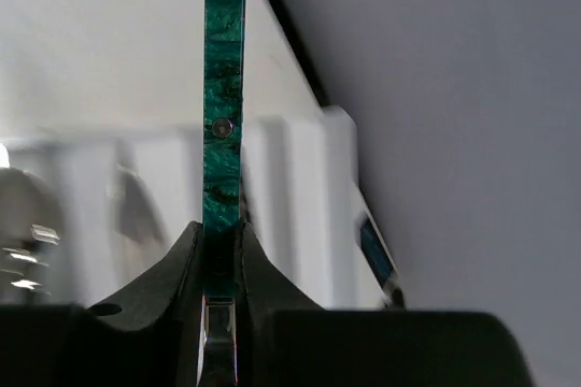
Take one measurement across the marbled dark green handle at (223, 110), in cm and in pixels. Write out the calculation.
Physical size ≈ 1.0 cm
Endpoints: (204, 110), (241, 111)
Apparent size = √((241 − 204)² + (111 − 110)²) = 37 px
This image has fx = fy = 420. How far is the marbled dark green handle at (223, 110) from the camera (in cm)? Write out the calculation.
Depth = focal length × physical size ÷ apparent size = 420 × 1.0 ÷ 37 = 11.4 cm
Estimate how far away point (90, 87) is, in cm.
28.0
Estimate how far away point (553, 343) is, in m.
0.412
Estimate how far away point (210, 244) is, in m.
0.123
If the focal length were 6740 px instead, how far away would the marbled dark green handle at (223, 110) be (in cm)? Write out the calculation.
Depth = focal length × physical size ÷ apparent size = 6740 × 1.0 ÷ 37 = 182.2 cm
